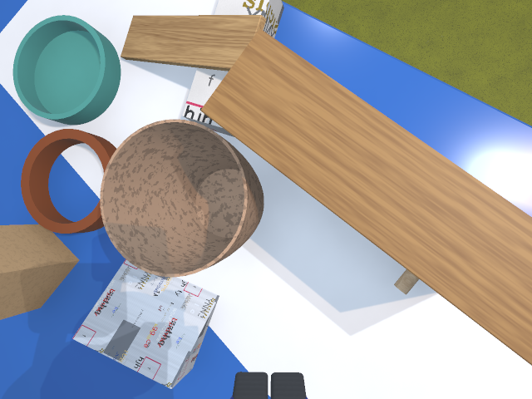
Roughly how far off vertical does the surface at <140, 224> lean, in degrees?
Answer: about 5 degrees
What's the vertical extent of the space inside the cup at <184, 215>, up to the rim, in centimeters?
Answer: about 11 cm
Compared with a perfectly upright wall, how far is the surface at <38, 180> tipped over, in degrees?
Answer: about 0 degrees
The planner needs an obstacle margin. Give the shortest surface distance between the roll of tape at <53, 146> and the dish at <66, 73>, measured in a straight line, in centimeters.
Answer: about 1 cm
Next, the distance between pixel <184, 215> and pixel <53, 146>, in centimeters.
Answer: about 15 cm
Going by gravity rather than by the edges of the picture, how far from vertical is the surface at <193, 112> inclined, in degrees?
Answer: about 90 degrees
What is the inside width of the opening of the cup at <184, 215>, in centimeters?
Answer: about 9 cm
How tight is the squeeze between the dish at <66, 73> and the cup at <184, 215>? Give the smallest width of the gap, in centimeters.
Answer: about 11 cm
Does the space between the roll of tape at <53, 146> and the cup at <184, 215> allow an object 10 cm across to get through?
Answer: no
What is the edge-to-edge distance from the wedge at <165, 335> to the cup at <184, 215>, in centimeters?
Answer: about 5 cm
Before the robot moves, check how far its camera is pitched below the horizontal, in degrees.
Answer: about 78 degrees
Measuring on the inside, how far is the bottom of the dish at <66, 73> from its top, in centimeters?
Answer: about 2 cm
